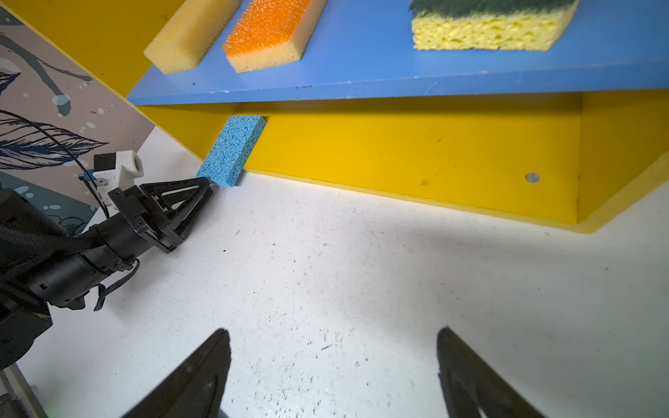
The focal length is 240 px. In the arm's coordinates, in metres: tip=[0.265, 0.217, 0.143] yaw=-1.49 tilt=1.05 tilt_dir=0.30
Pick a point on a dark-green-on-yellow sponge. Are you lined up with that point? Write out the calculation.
Dark-green-on-yellow sponge: at (451, 23)
Where the gripper would land if lowered straight down: (389, 350)
Gap right in the picture ≈ 0.071 m
Gap up in the picture ≈ 0.126 m
Picture right, in the arm's axes = (cos(yaw), sin(yaw)) = (cos(-1.49), sin(-1.49)) = (0.081, -0.997)
Picture up, in the arm's axes = (-sin(yaw), cos(yaw)) = (0.997, 0.081)
Move = gap right × picture right + gap up × picture up = 0.071 × (0.081, -0.997) + 0.126 × (0.997, 0.081) = (0.131, -0.061) m
Goal = tip + move = (0.265, 0.217) + (0.131, -0.061) = (0.396, 0.156) m
Distance to move = √(0.131² + (-0.061)²) = 0.145 m
Lined up (within 0.02 m)? 0.145 ≥ 0.02, so no
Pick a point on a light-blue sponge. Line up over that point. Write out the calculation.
Light-blue sponge: at (226, 159)
Where the gripper would land if lowered straight down: (389, 350)
Gap right in the picture ≈ -0.219 m
Gap up in the picture ≈ 0.242 m
Picture right, in the arm's axes = (cos(yaw), sin(yaw)) = (cos(-1.49), sin(-1.49)) = (0.081, -0.997)
Picture up, in the arm's axes = (-sin(yaw), cos(yaw)) = (0.997, 0.081)
Move = gap right × picture right + gap up × picture up = -0.219 × (0.081, -0.997) + 0.242 × (0.997, 0.081) = (0.224, 0.238) m
Goal = tip + move = (0.265, 0.217) + (0.224, 0.238) = (0.489, 0.455) m
Distance to move = √(0.224² + 0.238²) = 0.327 m
Already lined up (within 0.02 m)? 0.327 ≥ 0.02, so no
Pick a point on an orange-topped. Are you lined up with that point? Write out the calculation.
Orange-topped: at (268, 39)
Where the gripper would land if lowered straight down: (389, 350)
Gap right in the picture ≈ -0.041 m
Gap up in the picture ≈ 0.185 m
Picture right, in the arm's axes = (cos(yaw), sin(yaw)) = (cos(-1.49), sin(-1.49)) = (0.081, -0.997)
Picture up, in the arm's axes = (-sin(yaw), cos(yaw)) = (0.997, 0.081)
Move = gap right × picture right + gap up × picture up = -0.041 × (0.081, -0.997) + 0.185 × (0.997, 0.081) = (0.181, 0.056) m
Goal = tip + move = (0.265, 0.217) + (0.181, 0.056) = (0.446, 0.273) m
Distance to move = √(0.181² + 0.056²) = 0.189 m
Lined up (within 0.02 m)? 0.189 ≥ 0.02, so no
